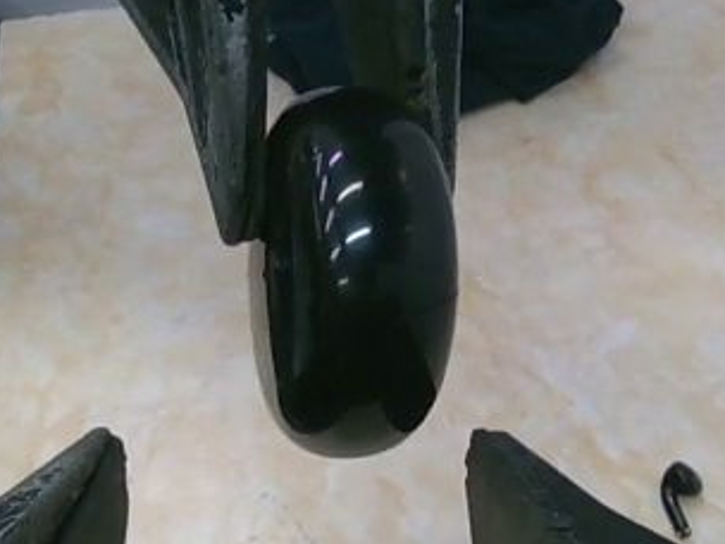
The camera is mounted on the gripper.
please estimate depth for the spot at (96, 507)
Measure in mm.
121

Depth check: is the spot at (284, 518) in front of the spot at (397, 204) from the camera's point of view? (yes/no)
No.

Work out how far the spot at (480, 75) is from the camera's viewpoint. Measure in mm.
578

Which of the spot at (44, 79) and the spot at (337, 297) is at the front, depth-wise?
spot at (337, 297)

